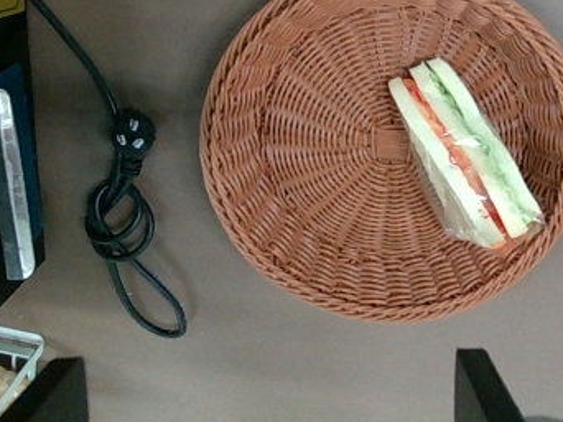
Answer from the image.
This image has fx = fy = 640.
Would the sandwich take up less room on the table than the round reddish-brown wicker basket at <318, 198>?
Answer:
yes
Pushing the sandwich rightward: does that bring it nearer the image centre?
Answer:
no
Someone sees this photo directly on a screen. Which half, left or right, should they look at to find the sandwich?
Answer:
right
